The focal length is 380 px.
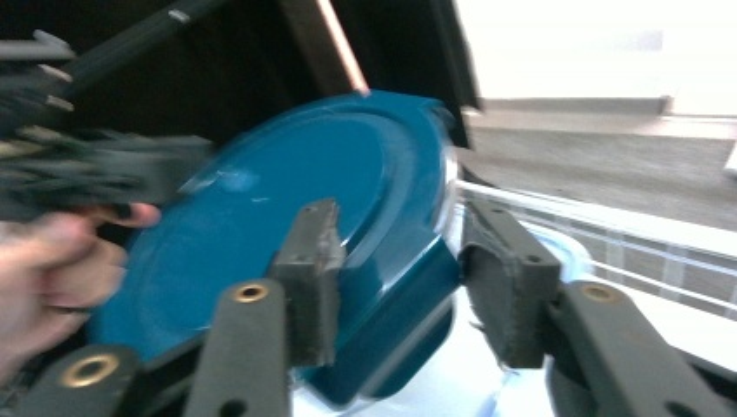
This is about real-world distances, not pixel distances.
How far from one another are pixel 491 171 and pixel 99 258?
151.5cm

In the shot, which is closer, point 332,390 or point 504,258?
point 504,258

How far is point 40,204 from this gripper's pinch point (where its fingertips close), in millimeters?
171

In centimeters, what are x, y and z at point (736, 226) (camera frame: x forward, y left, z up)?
(103.3, -101.7, -4.7)

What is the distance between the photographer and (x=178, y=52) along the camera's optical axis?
41.71 inches

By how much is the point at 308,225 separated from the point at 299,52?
1418mm

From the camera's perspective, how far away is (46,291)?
22.5 cm

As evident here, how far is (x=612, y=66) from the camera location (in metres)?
1.438

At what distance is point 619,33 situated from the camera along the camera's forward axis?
134.3cm

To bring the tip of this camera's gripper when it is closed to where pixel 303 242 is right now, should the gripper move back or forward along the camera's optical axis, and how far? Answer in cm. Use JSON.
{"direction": "back", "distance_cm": 3.0}

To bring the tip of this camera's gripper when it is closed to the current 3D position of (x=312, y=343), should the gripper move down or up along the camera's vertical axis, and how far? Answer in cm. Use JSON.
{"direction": "down", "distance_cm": 1.9}

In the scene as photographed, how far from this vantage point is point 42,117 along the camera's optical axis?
22.3 centimetres

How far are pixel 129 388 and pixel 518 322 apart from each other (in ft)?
0.218

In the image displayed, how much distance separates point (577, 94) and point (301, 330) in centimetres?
183.4

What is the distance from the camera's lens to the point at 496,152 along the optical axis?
1.641 meters

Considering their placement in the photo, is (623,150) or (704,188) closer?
(704,188)

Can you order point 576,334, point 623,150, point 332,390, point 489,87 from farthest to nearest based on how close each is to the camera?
point 489,87 > point 623,150 > point 332,390 > point 576,334

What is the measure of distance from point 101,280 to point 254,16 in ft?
4.091

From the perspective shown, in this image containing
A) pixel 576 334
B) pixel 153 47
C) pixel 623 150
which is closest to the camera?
pixel 576 334

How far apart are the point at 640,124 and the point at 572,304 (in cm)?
172.8

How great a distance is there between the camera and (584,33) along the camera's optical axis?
140.0 cm

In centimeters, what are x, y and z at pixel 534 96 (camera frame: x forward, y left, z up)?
(170.0, -75.8, 51.3)

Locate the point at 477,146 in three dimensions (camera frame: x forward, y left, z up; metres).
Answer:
(1.716, -0.502, 0.286)

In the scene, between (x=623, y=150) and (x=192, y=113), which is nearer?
(x=192, y=113)

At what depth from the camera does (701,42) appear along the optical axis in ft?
4.121

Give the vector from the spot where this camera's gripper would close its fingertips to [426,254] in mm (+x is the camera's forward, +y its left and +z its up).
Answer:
(-16, -6, -3)

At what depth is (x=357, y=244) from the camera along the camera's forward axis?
11.7 cm
